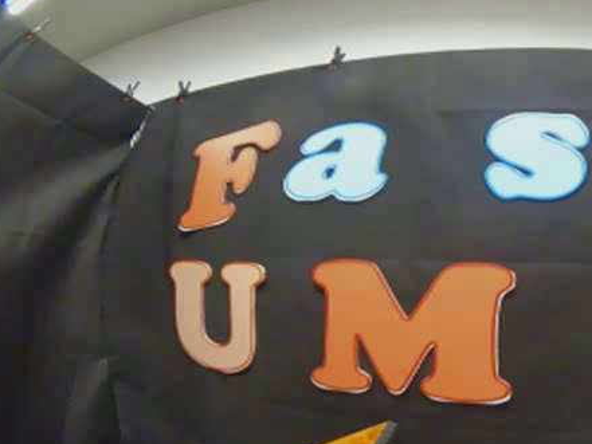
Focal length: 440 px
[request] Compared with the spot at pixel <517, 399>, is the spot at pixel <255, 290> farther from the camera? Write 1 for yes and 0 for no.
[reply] 1
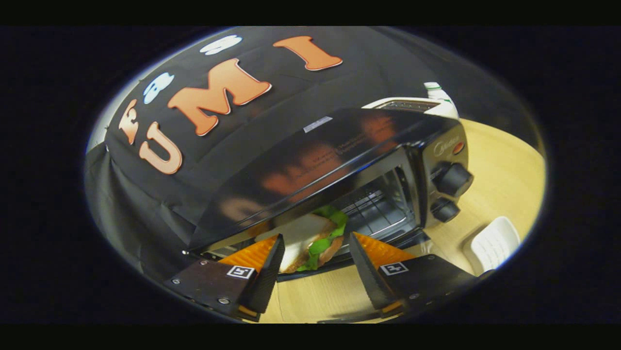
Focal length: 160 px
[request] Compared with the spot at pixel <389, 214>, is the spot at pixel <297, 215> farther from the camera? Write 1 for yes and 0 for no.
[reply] 0
